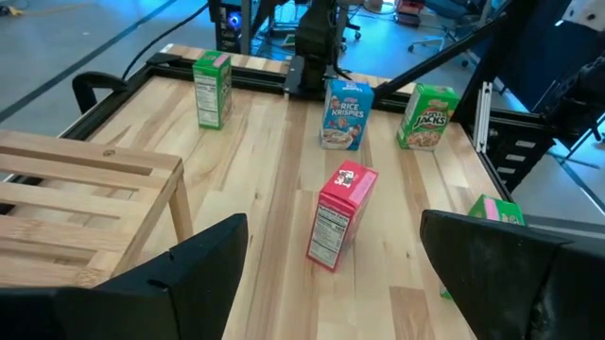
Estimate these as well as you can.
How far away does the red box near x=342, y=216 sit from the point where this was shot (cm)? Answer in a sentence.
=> In camera coordinates, the red box near x=342, y=216 has a depth of 32.3 centimetres.
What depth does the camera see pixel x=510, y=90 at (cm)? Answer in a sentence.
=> From the lens, pixel x=510, y=90 is about 297.6 centimetres away.
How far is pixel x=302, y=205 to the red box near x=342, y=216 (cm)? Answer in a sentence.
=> Pixel x=302, y=205 and the red box near x=342, y=216 sit about 15.2 centimetres from each other.
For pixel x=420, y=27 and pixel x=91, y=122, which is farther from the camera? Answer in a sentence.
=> Of the two, pixel x=420, y=27 and pixel x=91, y=122, the farther is pixel x=420, y=27.
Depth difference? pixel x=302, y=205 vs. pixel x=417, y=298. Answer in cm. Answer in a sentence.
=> Measured from the camera, pixel x=302, y=205 sits behind pixel x=417, y=298 by 9.1 centimetres.
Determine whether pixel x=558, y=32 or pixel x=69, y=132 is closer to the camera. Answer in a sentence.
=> When pixel x=558, y=32 and pixel x=69, y=132 are compared by distance to the camera, the closer is pixel x=69, y=132.
